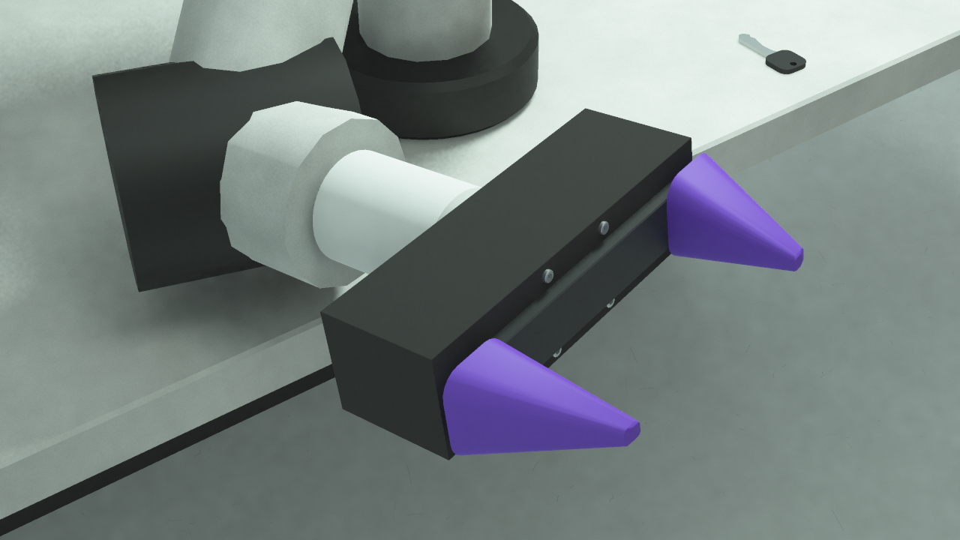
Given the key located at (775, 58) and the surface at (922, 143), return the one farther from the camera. the surface at (922, 143)
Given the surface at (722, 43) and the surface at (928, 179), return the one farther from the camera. the surface at (928, 179)
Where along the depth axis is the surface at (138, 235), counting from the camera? roughly 567 millimetres
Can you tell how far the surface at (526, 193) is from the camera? roughly 526 millimetres
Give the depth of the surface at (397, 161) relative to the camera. roughly 558 millimetres
